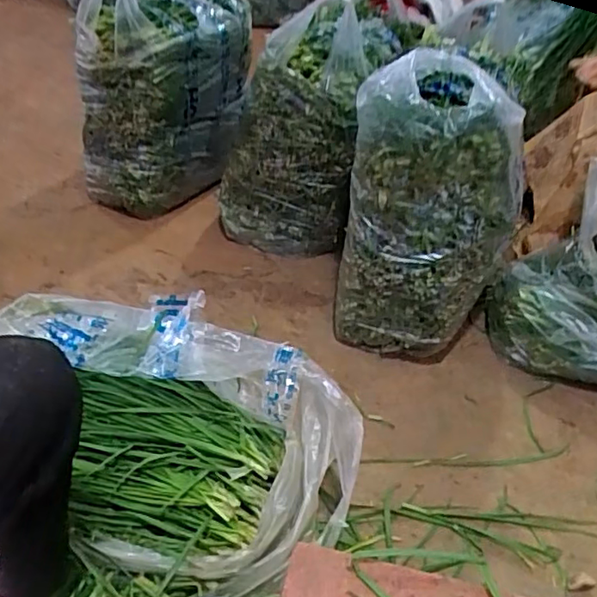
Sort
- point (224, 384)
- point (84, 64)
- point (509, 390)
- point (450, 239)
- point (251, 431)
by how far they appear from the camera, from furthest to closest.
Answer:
point (84, 64) → point (509, 390) → point (450, 239) → point (224, 384) → point (251, 431)

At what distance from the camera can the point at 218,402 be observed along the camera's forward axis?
0.91 metres

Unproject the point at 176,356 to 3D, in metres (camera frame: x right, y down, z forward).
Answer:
(-0.185, 0.088, 0.865)

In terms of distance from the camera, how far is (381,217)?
1143 millimetres

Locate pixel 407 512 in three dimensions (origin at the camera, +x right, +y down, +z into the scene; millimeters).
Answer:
(193, 378, 1007)

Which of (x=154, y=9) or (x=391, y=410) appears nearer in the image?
(x=391, y=410)

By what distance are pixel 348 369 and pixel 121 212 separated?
0.92 m

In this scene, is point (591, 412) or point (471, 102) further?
point (591, 412)

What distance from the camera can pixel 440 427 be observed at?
1.16 metres

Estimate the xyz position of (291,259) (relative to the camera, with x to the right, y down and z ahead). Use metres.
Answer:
(-0.022, -0.116, 1.693)

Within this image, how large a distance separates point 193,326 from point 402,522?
498 mm

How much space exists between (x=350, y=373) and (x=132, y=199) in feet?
2.84

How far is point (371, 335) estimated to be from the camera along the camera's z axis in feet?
4.22

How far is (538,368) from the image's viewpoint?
1301mm

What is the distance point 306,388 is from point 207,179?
3.807 ft

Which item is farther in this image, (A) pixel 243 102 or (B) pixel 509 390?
(A) pixel 243 102

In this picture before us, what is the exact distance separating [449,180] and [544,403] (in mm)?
545

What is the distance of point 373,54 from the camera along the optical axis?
4.714 feet

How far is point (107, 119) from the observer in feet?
4.93

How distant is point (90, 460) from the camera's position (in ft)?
2.63

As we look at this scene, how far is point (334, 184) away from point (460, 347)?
523 mm

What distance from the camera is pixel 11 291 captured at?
141.7cm

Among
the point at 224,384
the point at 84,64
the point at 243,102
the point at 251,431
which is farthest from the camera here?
the point at 243,102
